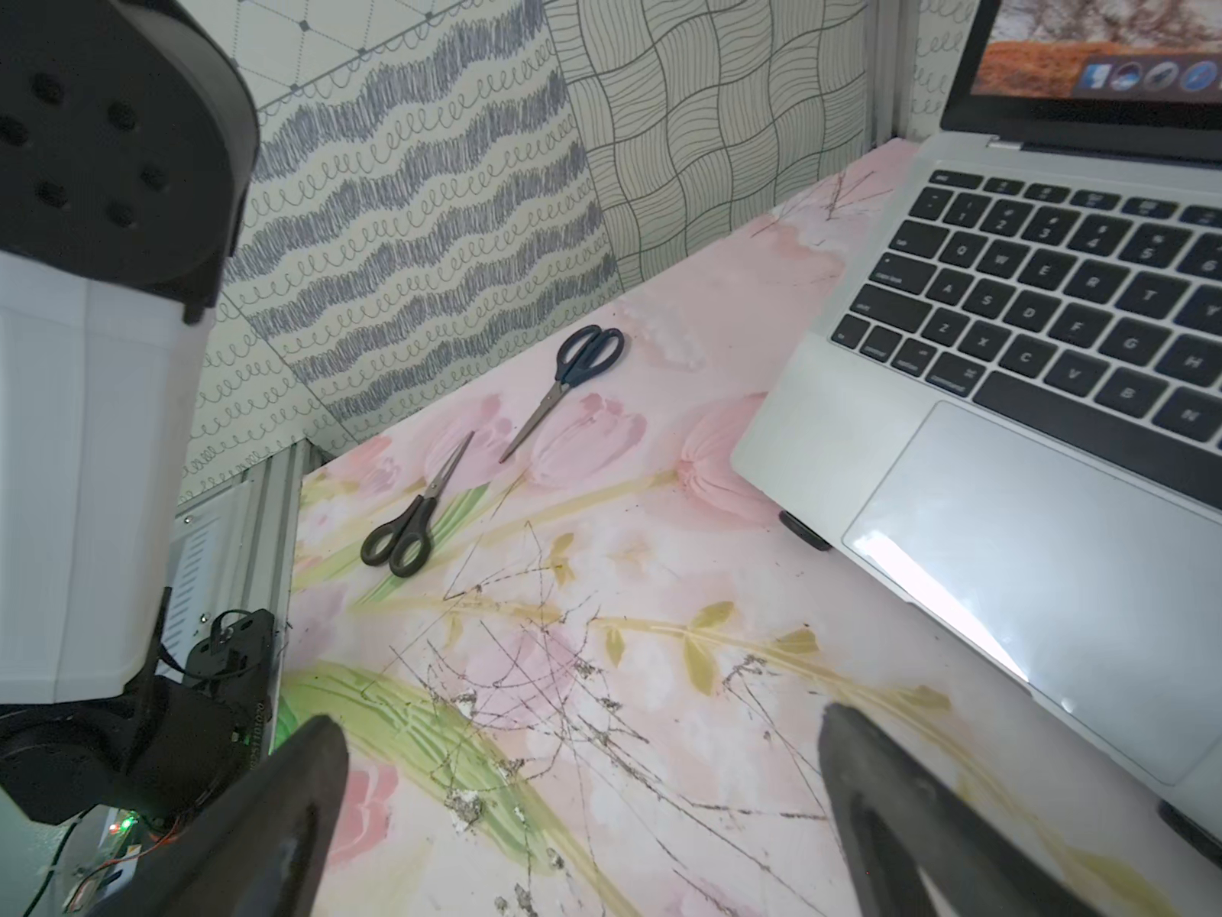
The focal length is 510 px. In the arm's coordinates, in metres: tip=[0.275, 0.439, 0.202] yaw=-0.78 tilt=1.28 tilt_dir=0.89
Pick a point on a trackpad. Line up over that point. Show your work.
Trackpad: pixel (1146, 616)
Going straight down, the gripper lands at: (711, 897)
Error right in the image: about 0.186 m
Error up in the image: about 0.070 m
Image right, in the arm's axes = (cos(yaw), sin(yaw)) = (cos(-0.78), sin(-0.78)) = (0.711, -0.703)
Image up, in the arm's axes = (-sin(yaw), cos(yaw)) = (0.703, 0.711)
Move = error right * image right + error up * image up = 0.186 * (0.711, -0.703) + 0.070 * (0.703, 0.711) = (0.181, -0.081) m
Goal = tip + move = (0.275, 0.439) + (0.181, -0.081) = (0.456, 0.358) m
Length of the move = sqrt(0.181^2 + (-0.081)^2) = 0.198 m
Lined up before moving (within 0.02 m)? 0.198 >= 0.02, so no
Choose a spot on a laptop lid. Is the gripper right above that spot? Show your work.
Laptop lid: pixel (1081, 74)
Going straight down, the gripper lands at: (711, 897)
Error right in the image: about 0.239 m
Error up in the image: about 0.255 m
Image right, in the arm's axes = (cos(yaw), sin(yaw)) = (cos(-0.78), sin(-0.78)) = (0.711, -0.703)
Image up, in the arm's axes = (-sin(yaw), cos(yaw)) = (0.703, 0.711)
Move = error right * image right + error up * image up = 0.239 * (0.711, -0.703) + 0.255 * (0.703, 0.711) = (0.349, 0.013) m
Goal = tip + move = (0.275, 0.439) + (0.349, 0.013) = (0.624, 0.452) m
Length of the move = sqrt(0.349^2 + 0.013^2) = 0.349 m
Lined up (within 0.02 m)? 0.349 >= 0.02, so no
